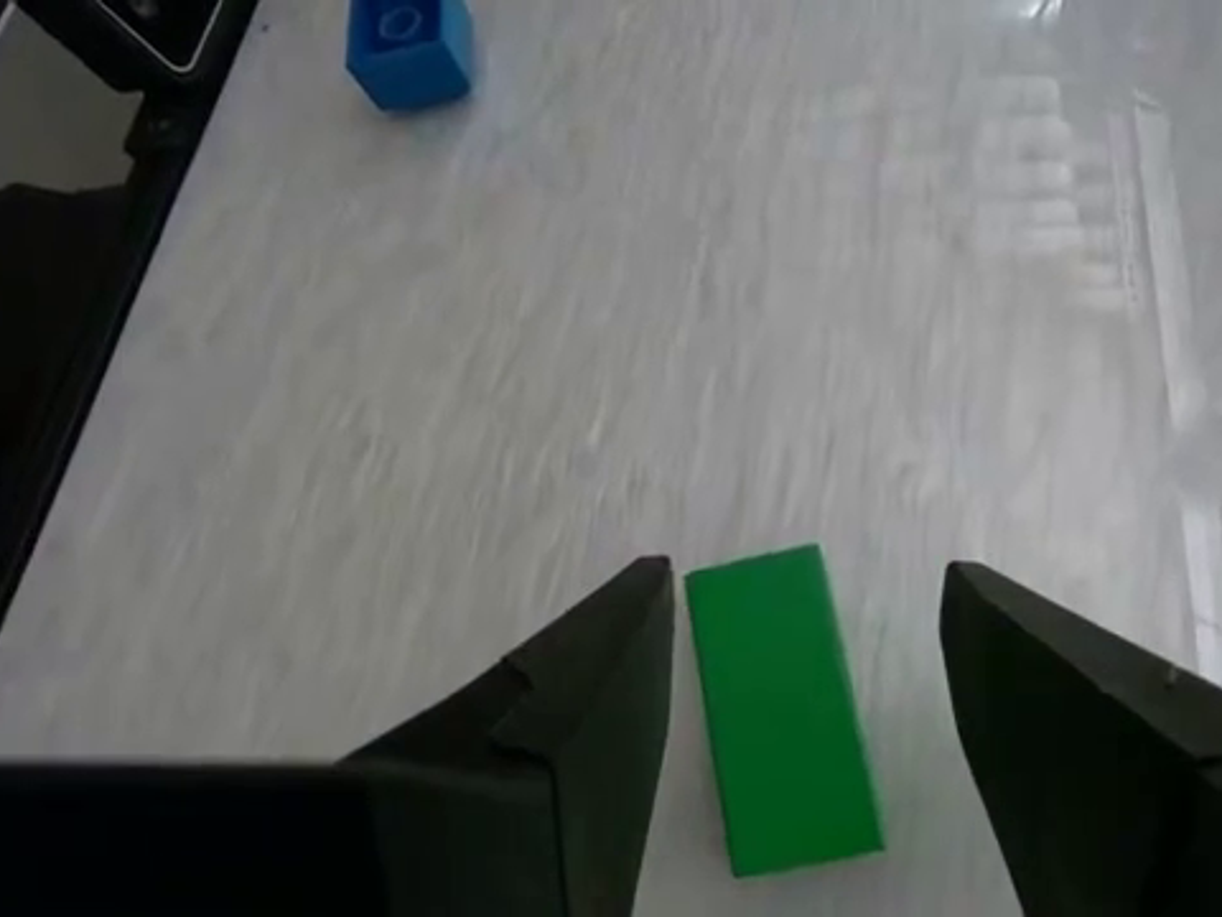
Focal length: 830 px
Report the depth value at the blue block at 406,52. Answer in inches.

9.4 inches from the camera.

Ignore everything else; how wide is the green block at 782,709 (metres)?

About 0.030 metres.

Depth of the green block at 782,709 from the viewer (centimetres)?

Maybe 16.4 centimetres.

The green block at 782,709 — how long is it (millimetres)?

I'd put the green block at 782,709 at 60 millimetres.

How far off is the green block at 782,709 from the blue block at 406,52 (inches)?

The distance is about 8.4 inches.

